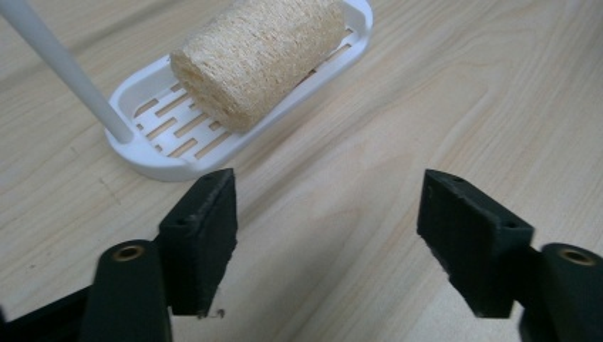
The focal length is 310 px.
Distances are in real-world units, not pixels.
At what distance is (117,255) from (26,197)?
122 mm

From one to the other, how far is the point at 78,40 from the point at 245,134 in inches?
5.21

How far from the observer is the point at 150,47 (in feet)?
0.626

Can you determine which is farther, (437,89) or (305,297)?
(437,89)

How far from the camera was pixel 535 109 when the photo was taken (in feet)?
0.581

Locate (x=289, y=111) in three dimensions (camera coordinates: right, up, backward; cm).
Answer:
(-0.7, 3.3, -17.0)

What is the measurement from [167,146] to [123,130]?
2.5 centimetres

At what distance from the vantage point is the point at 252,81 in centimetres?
13.2

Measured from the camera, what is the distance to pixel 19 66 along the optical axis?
0.181 m

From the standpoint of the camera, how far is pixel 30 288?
0.127 metres

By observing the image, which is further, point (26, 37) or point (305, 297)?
point (305, 297)

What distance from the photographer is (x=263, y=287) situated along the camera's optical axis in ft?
0.425

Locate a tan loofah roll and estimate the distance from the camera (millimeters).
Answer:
(259, 54), 134 millimeters

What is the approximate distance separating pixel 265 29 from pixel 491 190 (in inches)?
5.26

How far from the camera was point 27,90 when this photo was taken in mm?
173

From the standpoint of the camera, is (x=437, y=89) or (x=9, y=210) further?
(x=437, y=89)

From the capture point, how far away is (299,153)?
15.9cm

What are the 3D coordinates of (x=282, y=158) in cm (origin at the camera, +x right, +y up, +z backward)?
(-1.0, 0.6, -15.8)
